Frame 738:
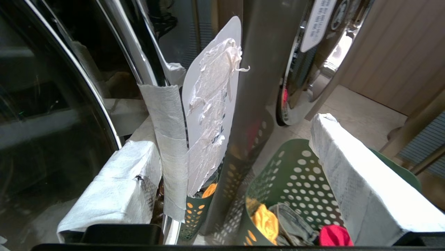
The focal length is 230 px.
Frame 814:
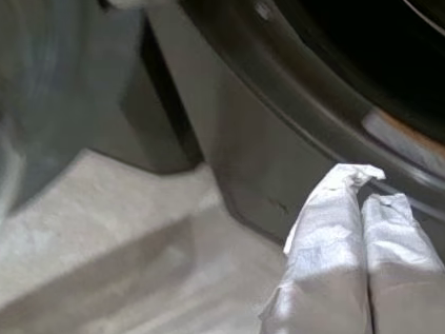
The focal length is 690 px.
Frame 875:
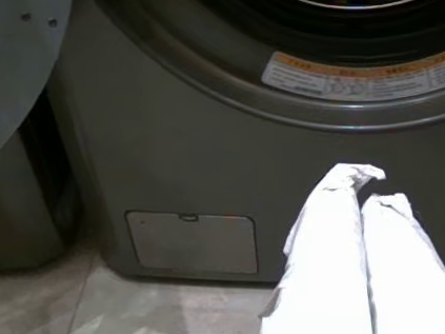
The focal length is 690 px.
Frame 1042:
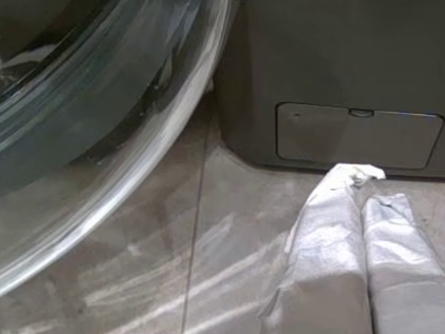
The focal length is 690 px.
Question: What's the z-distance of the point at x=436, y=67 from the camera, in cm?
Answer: 57.7

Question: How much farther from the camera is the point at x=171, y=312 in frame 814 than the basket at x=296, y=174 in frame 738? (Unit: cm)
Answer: 39.5

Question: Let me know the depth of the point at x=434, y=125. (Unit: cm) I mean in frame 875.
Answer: 71.1

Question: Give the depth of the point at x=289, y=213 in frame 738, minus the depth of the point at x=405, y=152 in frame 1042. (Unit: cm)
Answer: -11.7

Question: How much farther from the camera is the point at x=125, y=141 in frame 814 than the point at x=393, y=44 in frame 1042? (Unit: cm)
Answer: 40.1

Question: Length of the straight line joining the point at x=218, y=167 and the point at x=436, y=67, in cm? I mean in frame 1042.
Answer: 29.7

